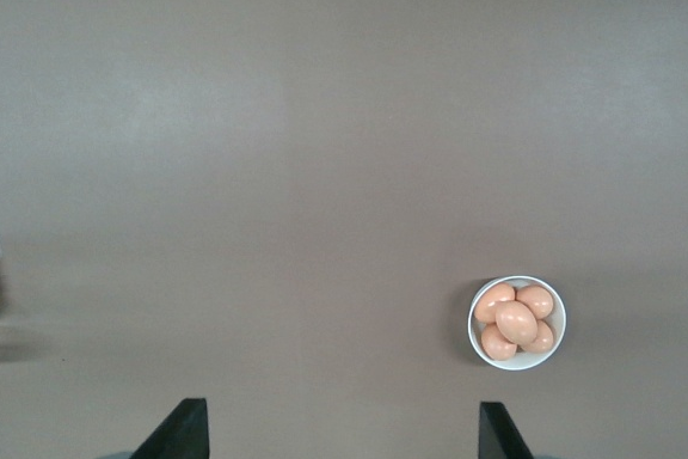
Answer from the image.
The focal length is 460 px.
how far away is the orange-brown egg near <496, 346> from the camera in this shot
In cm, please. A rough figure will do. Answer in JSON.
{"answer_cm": 55}
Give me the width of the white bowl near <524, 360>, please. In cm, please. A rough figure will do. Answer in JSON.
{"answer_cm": 12}
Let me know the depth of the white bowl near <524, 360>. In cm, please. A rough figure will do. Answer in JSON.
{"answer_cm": 57}
